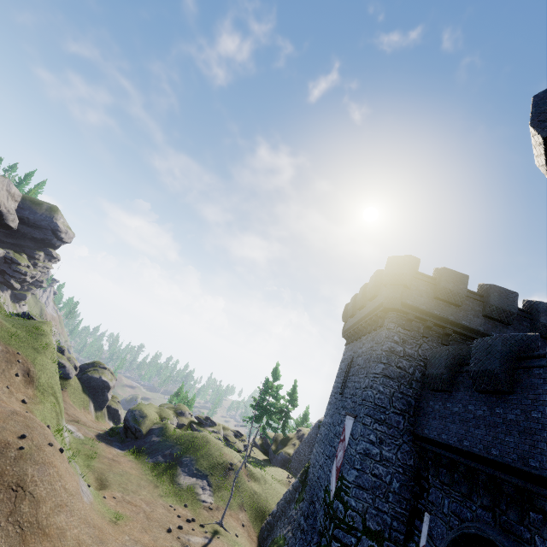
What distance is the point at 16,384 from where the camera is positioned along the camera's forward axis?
16.3 metres

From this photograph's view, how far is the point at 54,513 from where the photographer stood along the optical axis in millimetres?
10406

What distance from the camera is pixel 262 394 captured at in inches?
1465

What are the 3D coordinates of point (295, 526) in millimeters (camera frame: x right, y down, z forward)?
(1268, 14688, 15906)

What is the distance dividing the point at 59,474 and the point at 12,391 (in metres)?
7.16

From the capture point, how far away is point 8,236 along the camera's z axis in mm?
65562

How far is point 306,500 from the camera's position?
16.8 metres

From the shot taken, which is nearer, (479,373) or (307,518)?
(479,373)

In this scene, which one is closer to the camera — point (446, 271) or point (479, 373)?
point (479, 373)

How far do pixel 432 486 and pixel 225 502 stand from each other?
48.4 ft

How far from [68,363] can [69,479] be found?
29306 millimetres

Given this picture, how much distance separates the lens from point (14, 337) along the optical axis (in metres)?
19.2

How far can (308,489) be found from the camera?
17609 millimetres

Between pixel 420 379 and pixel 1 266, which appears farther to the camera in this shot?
pixel 1 266

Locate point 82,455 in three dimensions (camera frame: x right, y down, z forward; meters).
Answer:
(-14.11, 13.42, 20.20)

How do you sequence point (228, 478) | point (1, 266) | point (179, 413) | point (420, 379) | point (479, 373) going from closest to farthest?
1. point (479, 373)
2. point (420, 379)
3. point (228, 478)
4. point (179, 413)
5. point (1, 266)

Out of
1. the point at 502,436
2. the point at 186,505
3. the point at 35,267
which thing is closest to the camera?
the point at 502,436

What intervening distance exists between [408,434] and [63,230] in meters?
87.7

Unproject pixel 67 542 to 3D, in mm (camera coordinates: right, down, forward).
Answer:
(-7582, 9874, 10047)

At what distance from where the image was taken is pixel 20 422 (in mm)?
12500

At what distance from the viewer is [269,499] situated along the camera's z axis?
891 inches

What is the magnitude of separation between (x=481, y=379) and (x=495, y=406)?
2.78 ft

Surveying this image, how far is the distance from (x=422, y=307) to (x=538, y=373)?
23.1ft
